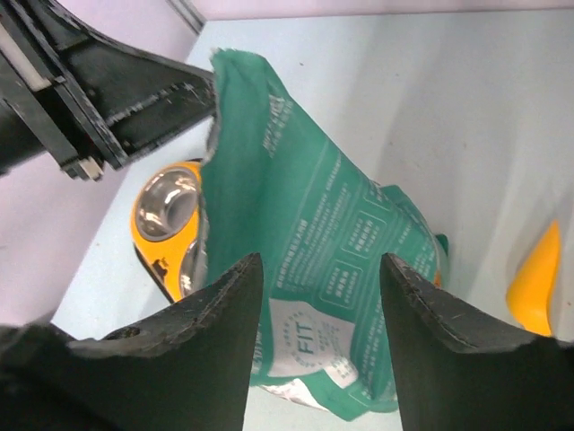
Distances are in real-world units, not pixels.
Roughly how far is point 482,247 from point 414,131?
0.648 feet

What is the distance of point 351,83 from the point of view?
0.64 metres

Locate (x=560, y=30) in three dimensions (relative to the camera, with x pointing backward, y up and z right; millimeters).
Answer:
(-502, 258, 381)

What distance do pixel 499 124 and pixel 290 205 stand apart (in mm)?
407

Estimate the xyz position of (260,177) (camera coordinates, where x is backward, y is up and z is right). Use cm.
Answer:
(-22.2, 2.2, -1.4)

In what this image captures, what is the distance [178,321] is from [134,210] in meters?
0.65

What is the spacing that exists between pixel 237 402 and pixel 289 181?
0.466 feet

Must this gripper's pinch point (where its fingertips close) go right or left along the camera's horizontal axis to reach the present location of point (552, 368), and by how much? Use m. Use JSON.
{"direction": "right", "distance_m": 0.017}

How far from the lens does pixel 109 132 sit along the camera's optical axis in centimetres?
20.8

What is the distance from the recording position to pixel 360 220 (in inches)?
9.83

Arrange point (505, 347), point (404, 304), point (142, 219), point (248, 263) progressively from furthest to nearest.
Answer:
point (142, 219) → point (248, 263) → point (404, 304) → point (505, 347)

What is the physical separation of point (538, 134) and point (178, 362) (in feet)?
1.78

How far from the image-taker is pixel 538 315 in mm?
357

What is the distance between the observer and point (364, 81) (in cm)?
62.6

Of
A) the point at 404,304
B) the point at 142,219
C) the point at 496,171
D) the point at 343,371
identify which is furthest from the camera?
the point at 142,219

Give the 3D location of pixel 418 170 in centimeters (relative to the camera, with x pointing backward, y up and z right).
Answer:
(-52.6, 6.3, 18.4)

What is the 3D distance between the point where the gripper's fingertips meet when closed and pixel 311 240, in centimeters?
8.5

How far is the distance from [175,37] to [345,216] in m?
0.82

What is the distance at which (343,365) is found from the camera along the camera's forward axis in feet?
0.74

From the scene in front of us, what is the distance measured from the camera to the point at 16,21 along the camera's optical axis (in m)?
0.18

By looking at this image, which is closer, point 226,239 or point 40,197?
point 226,239

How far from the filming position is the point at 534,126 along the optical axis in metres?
0.47

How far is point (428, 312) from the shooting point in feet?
0.28

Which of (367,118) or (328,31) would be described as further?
(328,31)

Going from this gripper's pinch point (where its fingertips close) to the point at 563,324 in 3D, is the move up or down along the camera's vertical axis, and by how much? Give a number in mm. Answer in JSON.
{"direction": "down", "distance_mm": 99}

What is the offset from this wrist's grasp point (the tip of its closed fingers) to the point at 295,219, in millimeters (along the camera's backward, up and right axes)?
(-80, 15, -8)

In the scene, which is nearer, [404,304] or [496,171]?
[404,304]
